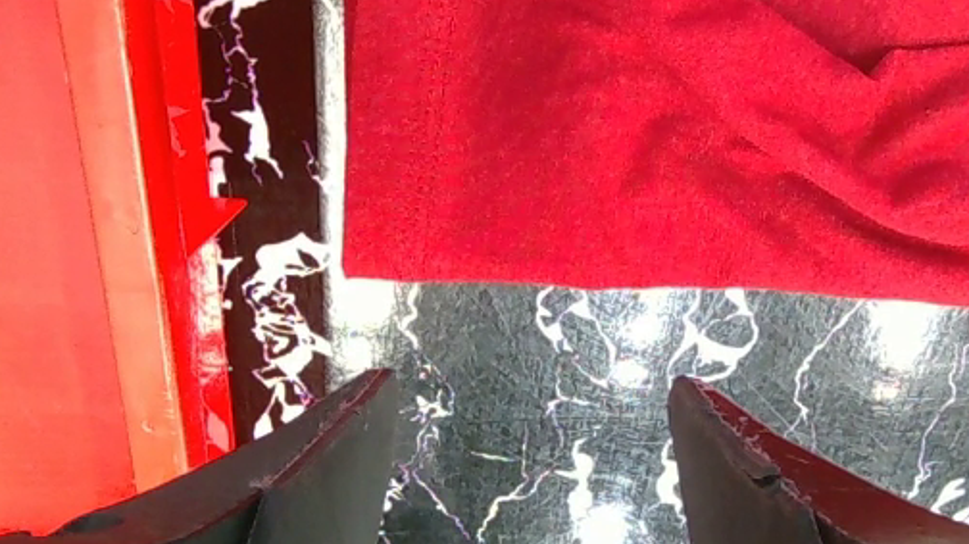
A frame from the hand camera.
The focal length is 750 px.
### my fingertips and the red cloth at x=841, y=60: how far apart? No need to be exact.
5 inches

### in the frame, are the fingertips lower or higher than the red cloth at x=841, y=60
lower

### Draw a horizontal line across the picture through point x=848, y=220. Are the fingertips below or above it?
below

